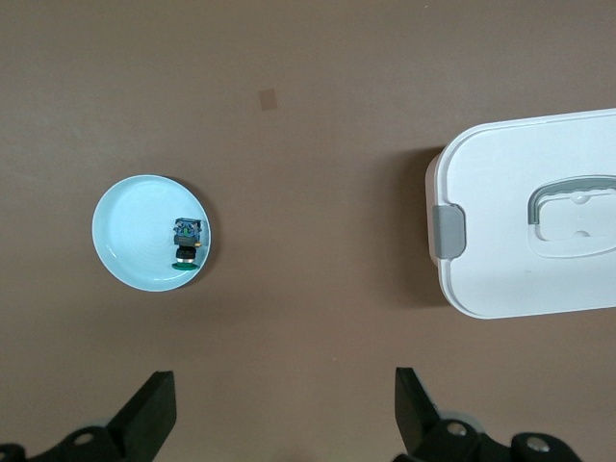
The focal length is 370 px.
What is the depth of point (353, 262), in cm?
60.4
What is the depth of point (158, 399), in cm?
13.4
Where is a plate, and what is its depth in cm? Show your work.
Position in the image: (138, 212)
Edges: (92, 233), (210, 233)
Size in pixels = 210 - 92 = 118 px
Real size ≈ 18.4 cm
Distance from the camera = focal length * real size / size in pixels = 370 * 18.4 / 118 = 57.7 cm
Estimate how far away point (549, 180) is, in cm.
42.6
